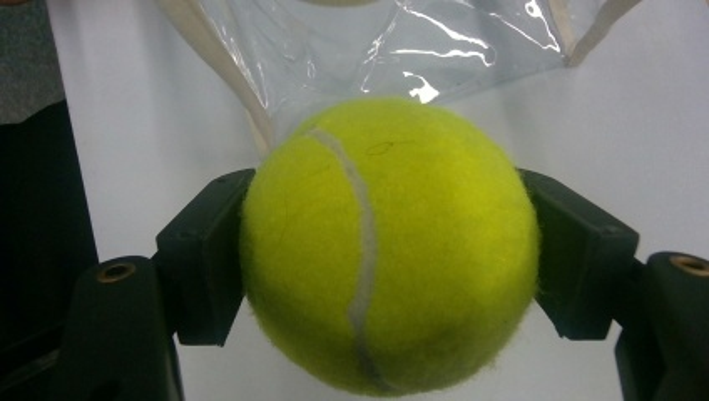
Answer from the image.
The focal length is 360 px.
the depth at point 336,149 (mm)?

76mm

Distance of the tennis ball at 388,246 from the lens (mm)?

67mm

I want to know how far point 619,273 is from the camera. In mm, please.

72mm

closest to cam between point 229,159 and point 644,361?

Point 644,361

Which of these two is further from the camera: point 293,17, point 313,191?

Point 293,17

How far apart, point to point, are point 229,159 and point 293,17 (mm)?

126mm

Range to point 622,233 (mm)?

70mm

